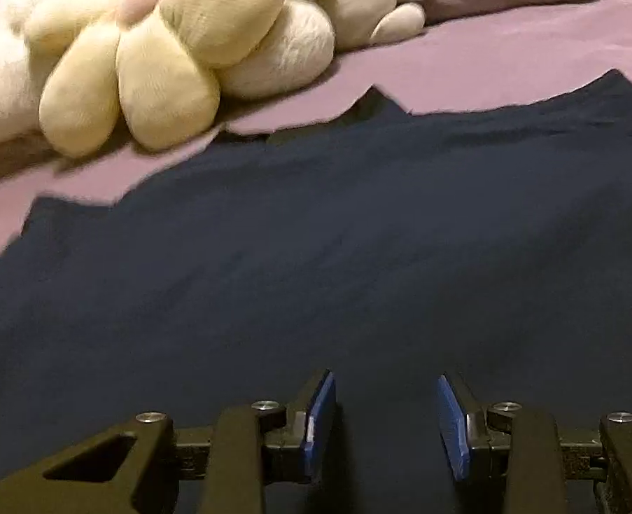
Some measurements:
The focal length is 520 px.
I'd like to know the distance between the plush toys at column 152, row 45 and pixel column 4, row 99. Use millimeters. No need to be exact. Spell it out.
Three hundred eighty-seven millimetres.
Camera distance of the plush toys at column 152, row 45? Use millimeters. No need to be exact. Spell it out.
Six hundred thirty-nine millimetres.
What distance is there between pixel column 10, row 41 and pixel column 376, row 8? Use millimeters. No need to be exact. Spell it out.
Seven hundred seven millimetres.
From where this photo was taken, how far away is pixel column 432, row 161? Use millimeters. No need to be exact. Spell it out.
Three hundred seventeen millimetres.
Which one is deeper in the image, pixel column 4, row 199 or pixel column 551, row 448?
Pixel column 4, row 199.
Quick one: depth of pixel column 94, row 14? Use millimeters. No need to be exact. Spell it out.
Seven hundred four millimetres.
